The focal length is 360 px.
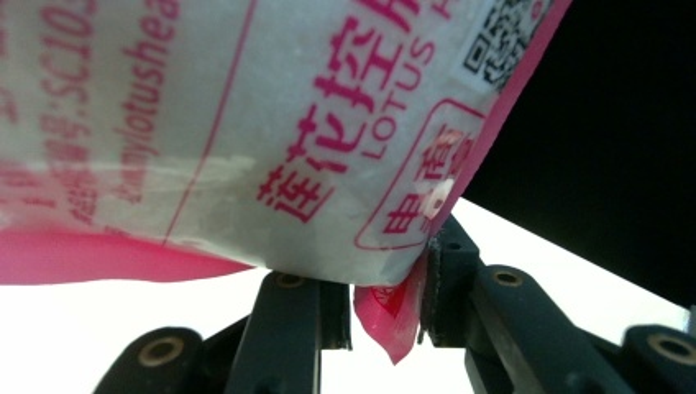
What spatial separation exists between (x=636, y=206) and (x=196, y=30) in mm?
285

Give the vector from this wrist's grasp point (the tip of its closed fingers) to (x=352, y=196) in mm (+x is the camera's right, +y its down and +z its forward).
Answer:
(-9, -8, -56)

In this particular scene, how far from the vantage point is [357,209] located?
60 mm

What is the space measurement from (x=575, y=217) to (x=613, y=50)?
0.360ft

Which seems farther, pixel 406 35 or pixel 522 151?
pixel 522 151

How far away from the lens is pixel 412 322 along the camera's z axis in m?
0.088

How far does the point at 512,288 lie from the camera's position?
0.069 metres

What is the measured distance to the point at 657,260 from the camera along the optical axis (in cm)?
24.1

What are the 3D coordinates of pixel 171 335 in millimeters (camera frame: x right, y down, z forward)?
(-30, 24, 61)

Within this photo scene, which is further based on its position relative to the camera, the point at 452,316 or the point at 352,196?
the point at 452,316

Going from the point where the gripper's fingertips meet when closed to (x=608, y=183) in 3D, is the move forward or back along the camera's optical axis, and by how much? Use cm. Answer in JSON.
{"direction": "forward", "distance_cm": 12.2}

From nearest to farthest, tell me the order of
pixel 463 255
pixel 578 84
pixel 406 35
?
pixel 406 35 → pixel 463 255 → pixel 578 84

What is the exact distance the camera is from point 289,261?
66 millimetres

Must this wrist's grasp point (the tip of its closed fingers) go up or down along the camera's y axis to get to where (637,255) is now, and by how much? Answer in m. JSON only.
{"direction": "down", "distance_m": 0.032}

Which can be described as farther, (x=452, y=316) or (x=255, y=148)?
(x=452, y=316)

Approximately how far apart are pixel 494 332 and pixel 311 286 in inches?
1.35

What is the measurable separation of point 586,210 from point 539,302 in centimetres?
22.5

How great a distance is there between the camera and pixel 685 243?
0.231m

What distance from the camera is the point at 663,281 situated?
0.243 metres

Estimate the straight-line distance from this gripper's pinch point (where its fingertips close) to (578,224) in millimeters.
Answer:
207

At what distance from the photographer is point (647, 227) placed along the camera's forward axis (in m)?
0.236

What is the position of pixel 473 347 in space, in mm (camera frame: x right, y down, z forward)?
(26, 31, 74)

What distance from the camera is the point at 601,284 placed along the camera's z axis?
251 mm

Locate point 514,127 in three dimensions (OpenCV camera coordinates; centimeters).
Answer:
(11.5, -4.8, 24.5)

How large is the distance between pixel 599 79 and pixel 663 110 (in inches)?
1.58

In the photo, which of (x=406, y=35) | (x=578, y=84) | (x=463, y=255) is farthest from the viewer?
(x=578, y=84)

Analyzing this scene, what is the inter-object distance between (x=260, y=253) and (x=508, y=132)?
0.753 ft
